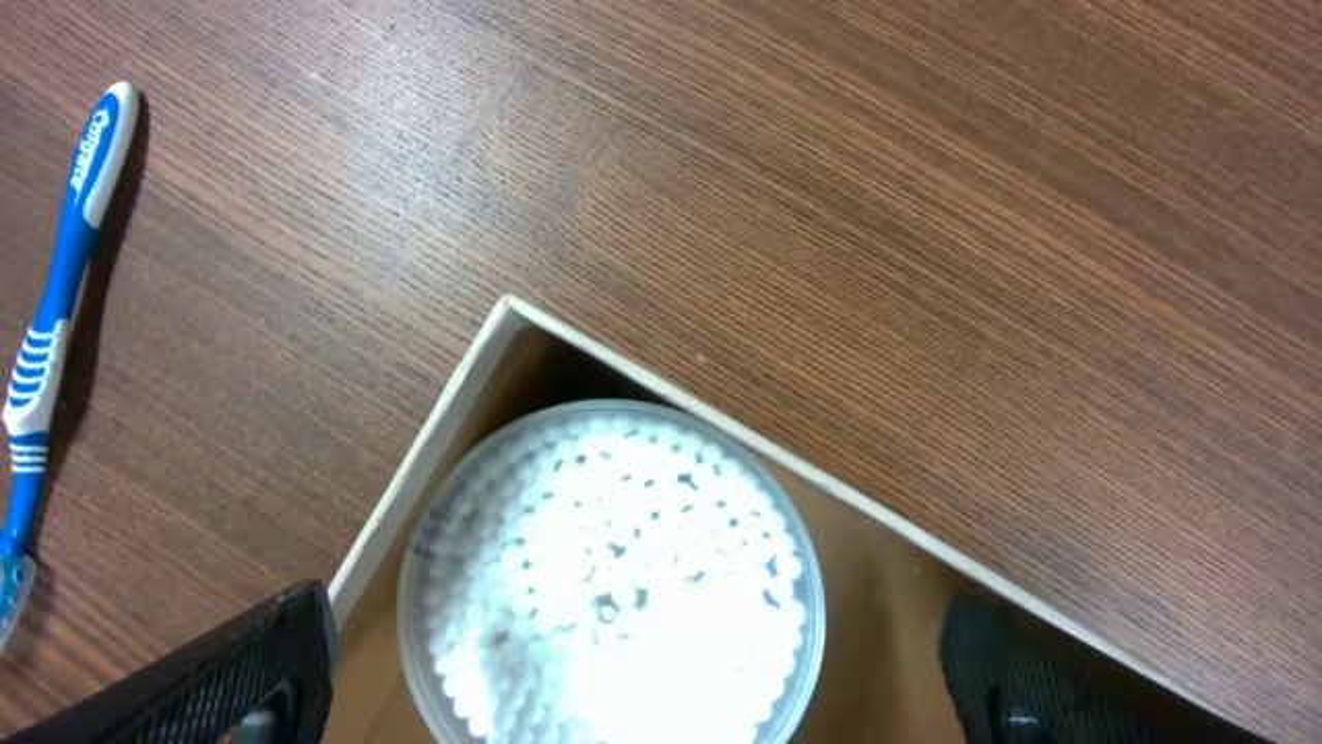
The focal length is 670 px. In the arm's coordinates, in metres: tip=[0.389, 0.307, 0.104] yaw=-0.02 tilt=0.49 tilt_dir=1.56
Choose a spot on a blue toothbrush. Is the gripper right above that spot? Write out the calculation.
Blue toothbrush: pixel (108, 133)
Spot straight below the gripper: (655, 562)
Offset right in the image: about -0.174 m
Offset up in the image: about 0.116 m
Image right, in the arm's axes = (cos(yaw), sin(yaw)) = (cos(-0.02), sin(-0.02)) = (1.000, -0.020)
Image up, in the arm's axes = (-sin(yaw), cos(yaw)) = (0.020, 1.000)
Move = offset right * image right + offset up * image up = -0.174 * (1.000, -0.020) + 0.116 * (0.020, 1.000) = (-0.172, 0.119) m
Goal = tip + move = (0.389, 0.307) + (-0.172, 0.119) = (0.217, 0.426) m
Distance to move = sqrt((-0.172)^2 + 0.119^2) = 0.209 m
Lined up (within 0.02 m)? 0.209 >= 0.02, so no
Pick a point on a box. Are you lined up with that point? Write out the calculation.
Box: pixel (889, 680)
Spot straight below the gripper: (655, 562)
Offset right in the image: about 0.070 m
Offset up in the image: about -0.053 m
Image right, in the arm's axes = (cos(yaw), sin(yaw)) = (cos(-0.02), sin(-0.02)) = (1.000, -0.020)
Image up, in the arm's axes = (-sin(yaw), cos(yaw)) = (0.020, 1.000)
Move = offset right * image right + offset up * image up = 0.070 * (1.000, -0.020) + (-0.053) * (0.020, 1.000) = (0.069, -0.054) m
Goal = tip + move = (0.389, 0.307) + (0.069, -0.054) = (0.458, 0.253) m
Distance to move = sqrt(0.069^2 + (-0.054)^2) = 0.088 m
Lined up (within 0.02 m)? 0.088 >= 0.02, so no
